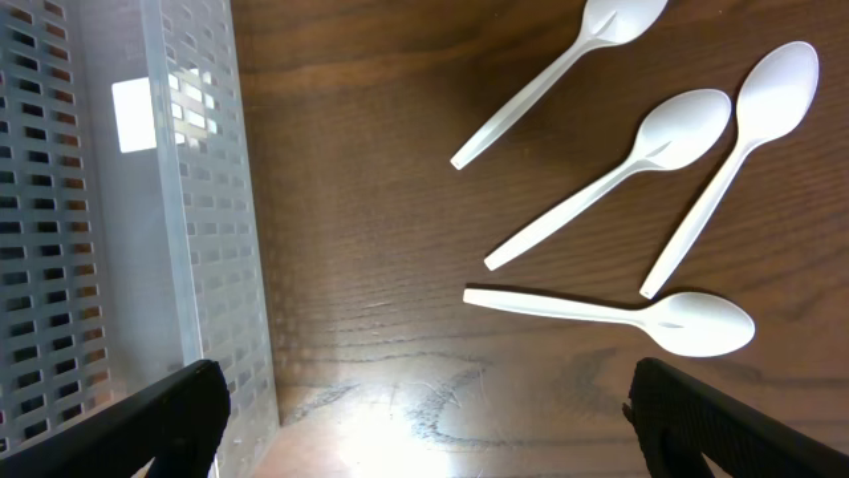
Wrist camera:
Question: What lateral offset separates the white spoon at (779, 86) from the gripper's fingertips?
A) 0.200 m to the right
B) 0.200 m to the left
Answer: A) 0.200 m to the right

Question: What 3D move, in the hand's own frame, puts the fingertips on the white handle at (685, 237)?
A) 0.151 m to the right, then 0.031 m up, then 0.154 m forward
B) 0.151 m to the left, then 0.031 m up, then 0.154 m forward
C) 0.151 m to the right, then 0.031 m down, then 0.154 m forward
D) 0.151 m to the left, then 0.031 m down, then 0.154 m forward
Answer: C) 0.151 m to the right, then 0.031 m down, then 0.154 m forward

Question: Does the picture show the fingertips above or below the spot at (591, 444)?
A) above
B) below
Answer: A) above

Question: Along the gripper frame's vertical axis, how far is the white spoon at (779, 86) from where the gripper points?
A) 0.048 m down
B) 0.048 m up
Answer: B) 0.048 m up

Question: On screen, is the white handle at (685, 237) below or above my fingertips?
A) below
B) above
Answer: B) above

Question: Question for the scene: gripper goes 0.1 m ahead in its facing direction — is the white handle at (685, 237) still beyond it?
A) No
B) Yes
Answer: B) Yes

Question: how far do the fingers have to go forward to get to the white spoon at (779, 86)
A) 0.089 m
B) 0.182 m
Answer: B) 0.182 m

